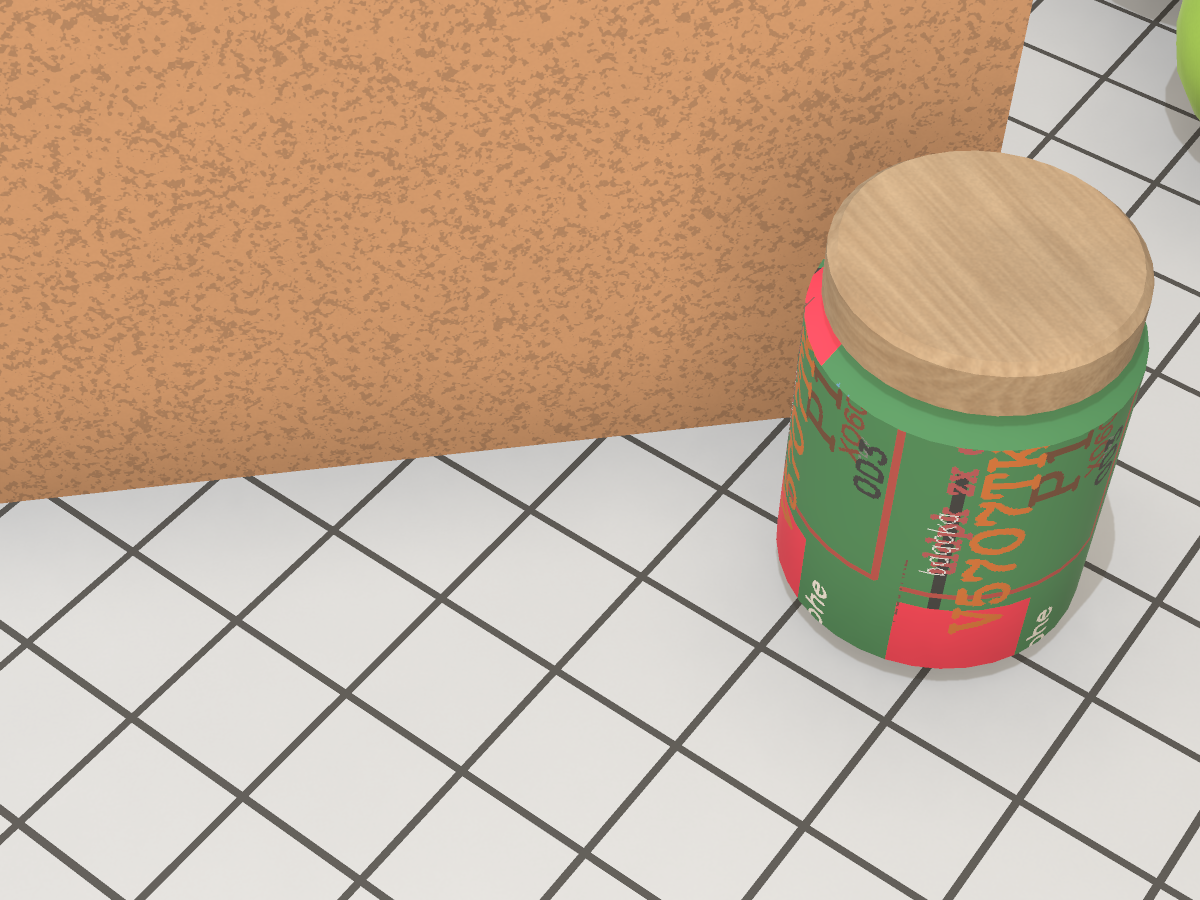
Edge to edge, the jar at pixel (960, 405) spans 6.8 centimeters.
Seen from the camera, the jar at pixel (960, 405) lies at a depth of 39.0 centimeters.
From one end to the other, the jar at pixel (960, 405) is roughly 11.3 centimeters.
